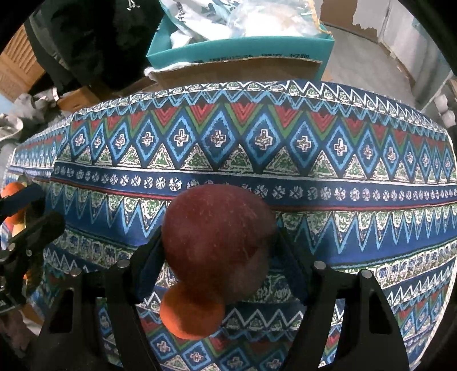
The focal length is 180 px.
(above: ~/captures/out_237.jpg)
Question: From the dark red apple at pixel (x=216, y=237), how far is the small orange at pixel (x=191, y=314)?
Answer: 5.9 cm

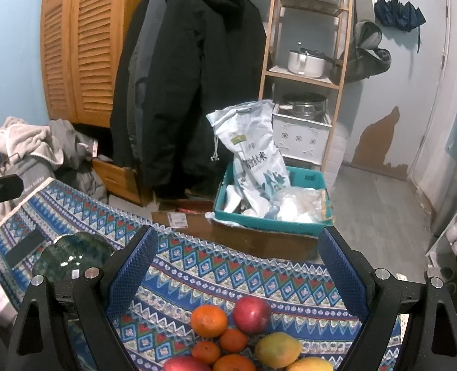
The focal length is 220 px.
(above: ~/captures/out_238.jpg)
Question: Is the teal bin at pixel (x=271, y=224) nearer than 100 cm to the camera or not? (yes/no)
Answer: yes

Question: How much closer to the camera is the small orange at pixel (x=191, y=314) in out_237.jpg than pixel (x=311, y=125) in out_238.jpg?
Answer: 62.4 cm

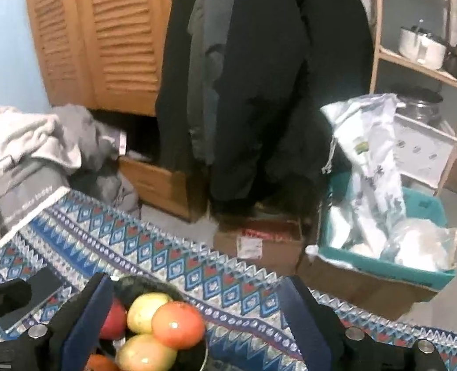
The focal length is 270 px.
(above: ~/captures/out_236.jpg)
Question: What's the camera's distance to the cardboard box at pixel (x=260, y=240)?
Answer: 78.0 cm

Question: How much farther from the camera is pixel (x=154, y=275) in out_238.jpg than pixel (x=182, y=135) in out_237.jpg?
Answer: 25.1 cm

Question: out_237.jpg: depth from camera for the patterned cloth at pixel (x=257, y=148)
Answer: 13.6 cm

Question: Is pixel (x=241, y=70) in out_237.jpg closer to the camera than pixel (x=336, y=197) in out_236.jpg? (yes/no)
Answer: yes

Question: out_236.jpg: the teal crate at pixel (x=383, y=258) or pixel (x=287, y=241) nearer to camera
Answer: the teal crate at pixel (x=383, y=258)

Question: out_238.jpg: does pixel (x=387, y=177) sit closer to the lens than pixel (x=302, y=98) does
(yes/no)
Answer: no

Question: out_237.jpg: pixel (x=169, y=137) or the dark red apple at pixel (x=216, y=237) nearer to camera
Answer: the dark red apple at pixel (x=216, y=237)

